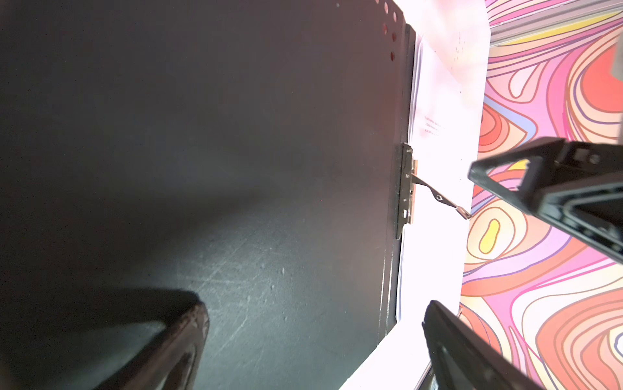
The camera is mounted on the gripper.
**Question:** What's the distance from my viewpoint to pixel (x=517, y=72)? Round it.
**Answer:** Pixel (x=517, y=72) is at a depth of 58 cm.

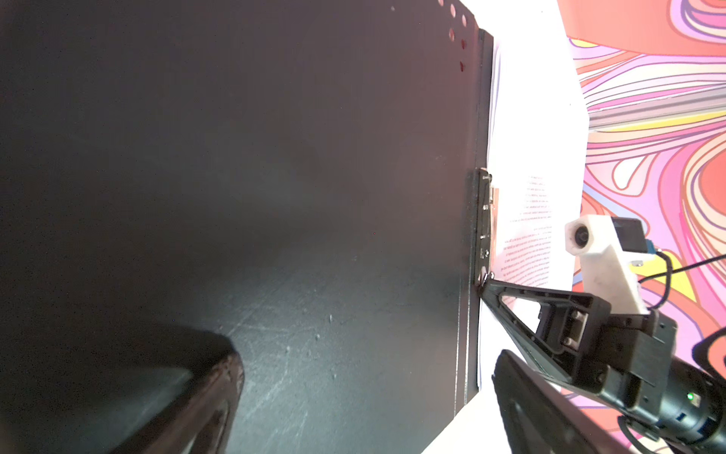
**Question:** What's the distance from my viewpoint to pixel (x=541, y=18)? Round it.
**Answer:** Pixel (x=541, y=18) is at a depth of 33 cm.

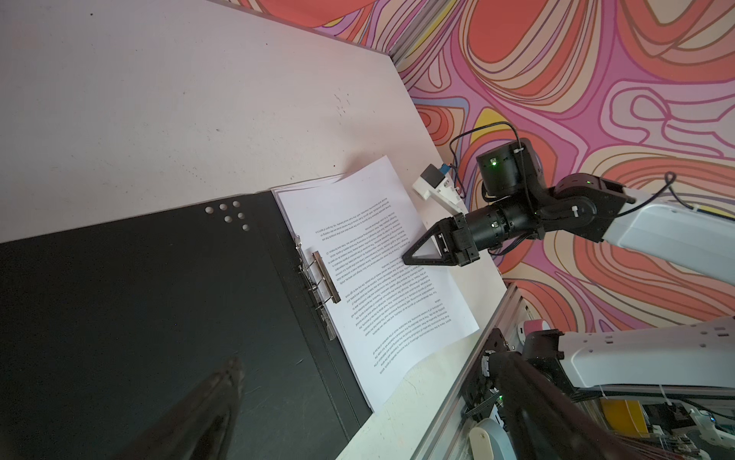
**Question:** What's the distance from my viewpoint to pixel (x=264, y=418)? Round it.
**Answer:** Pixel (x=264, y=418) is at a depth of 26 cm.

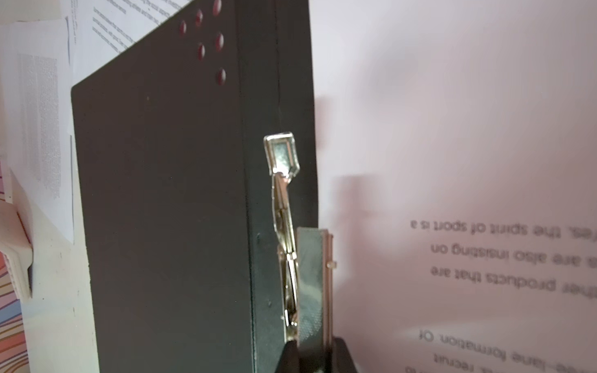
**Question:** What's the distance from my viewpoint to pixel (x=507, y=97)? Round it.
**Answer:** Pixel (x=507, y=97) is at a depth of 7 cm.

